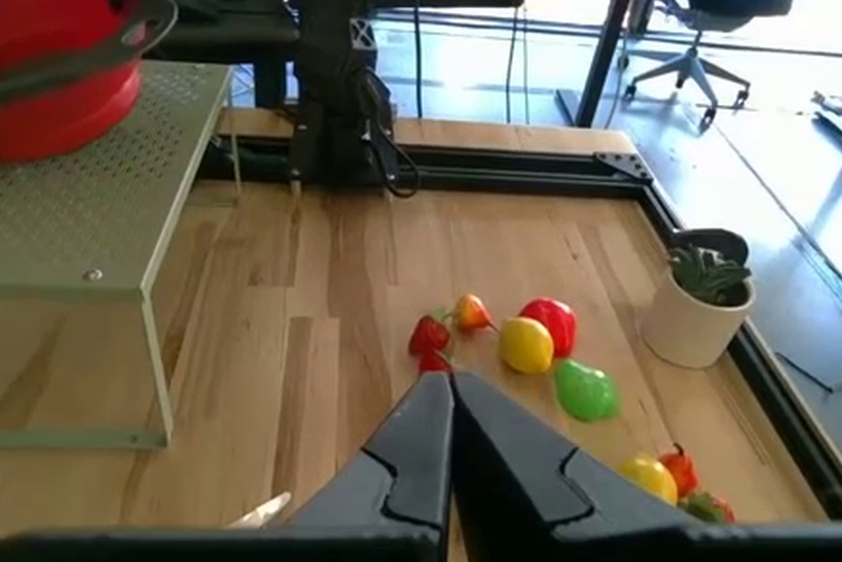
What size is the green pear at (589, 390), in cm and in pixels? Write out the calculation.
Real size ≈ 4.7 cm
Opposite edges: (557, 390), (616, 390)
Size in the image = 616 - 557 = 59 px
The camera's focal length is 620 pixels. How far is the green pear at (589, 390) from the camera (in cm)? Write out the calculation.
Depth = focal length * real size / size in the image = 620 * 4.7 / 59 = 49.4 cm
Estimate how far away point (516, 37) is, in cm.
353.6
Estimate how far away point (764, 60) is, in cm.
354.7
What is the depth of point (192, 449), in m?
0.45
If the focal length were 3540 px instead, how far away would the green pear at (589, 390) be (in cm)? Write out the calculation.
Depth = focal length * real size / size in the image = 3540 * 4.7 / 59 = 282.0 cm
